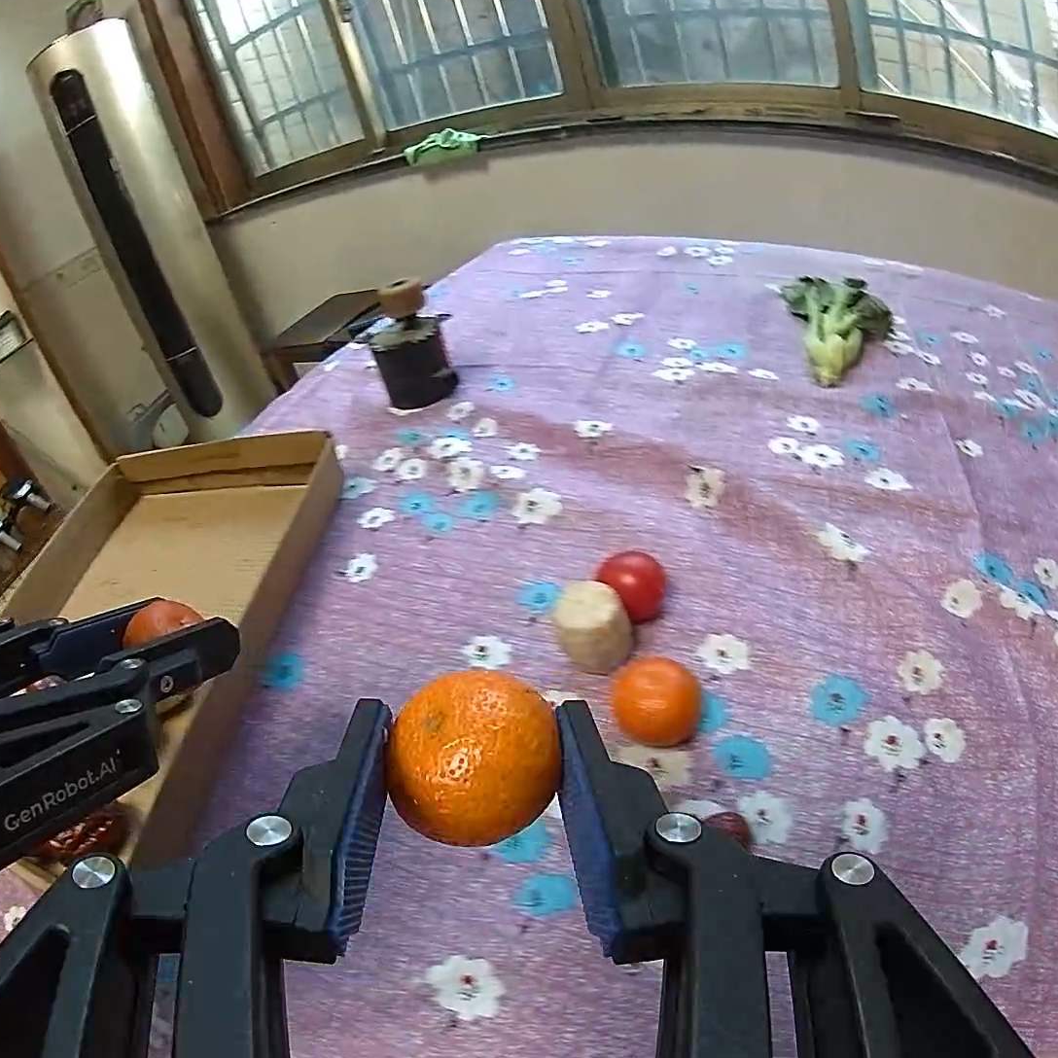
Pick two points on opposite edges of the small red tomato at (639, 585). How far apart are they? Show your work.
Actual span ≈ 3.0 cm
Endpoints: (613, 555), (660, 609)
Span in pixels = √((660 - 613)² + (609 - 555)²) = 72 px
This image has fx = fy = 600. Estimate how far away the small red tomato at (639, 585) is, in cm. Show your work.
Distance from the camera = focal length × actual span / span in pixels = 600 × 3.0 / 72 = 25.0 cm
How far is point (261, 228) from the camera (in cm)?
171.6
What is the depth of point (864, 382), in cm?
33.8
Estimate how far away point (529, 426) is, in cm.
37.3
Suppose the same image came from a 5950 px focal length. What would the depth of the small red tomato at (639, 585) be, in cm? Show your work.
Distance from the camera = focal length × actual span / span in pixels = 5950 × 3.0 / 72 = 247.9 cm
